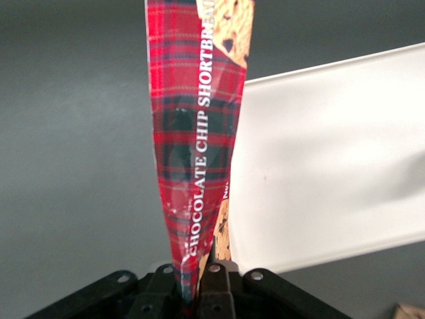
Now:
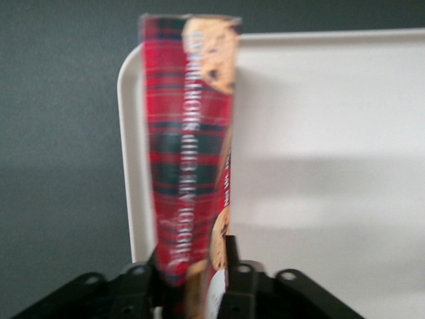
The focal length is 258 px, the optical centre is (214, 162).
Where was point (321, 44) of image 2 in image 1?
[306, 71]
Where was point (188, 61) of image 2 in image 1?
moved
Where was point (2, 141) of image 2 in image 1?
[136, 156]
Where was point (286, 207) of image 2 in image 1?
[300, 166]
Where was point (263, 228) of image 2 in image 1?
[288, 181]
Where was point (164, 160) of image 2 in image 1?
moved
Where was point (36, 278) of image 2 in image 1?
[164, 230]
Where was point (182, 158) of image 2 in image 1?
moved
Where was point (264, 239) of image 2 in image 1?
[290, 187]
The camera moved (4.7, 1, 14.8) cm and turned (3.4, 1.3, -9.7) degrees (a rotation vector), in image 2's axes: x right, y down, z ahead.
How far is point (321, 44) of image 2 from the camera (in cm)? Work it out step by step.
In image 1: (306, 71)
Lens distortion: small
Without the rotation = (306, 71) rotated by (-3.4, -1.3, 9.7) degrees = (310, 104)
Shift in y = 104 − 44 = 60 px
Pixels from centre = 104 − 162 = -58 px
Depth = (focal length × move down − pixels from centre × move ahead) ÷ shift = (258 × 1 − (-58) × 14.8) ÷ 60 = (258 − (-858.4)) ÷ 60 = 1116.4 ÷ 60 = 18.6 cm
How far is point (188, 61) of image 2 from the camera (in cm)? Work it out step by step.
In image 1: it moved, so can't triangulate
Depth by eye ≈ 9.8 cm
